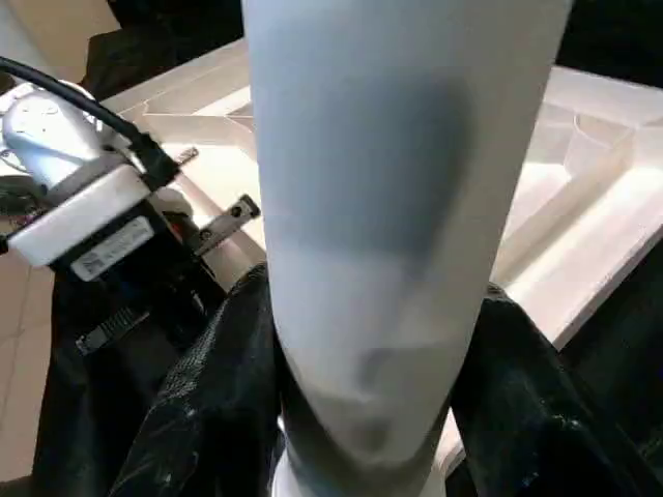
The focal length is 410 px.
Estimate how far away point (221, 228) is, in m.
0.27
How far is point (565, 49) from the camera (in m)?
0.51
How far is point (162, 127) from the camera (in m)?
0.48
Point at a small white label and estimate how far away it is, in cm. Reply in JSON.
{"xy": [108, 250], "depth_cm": 16.9}
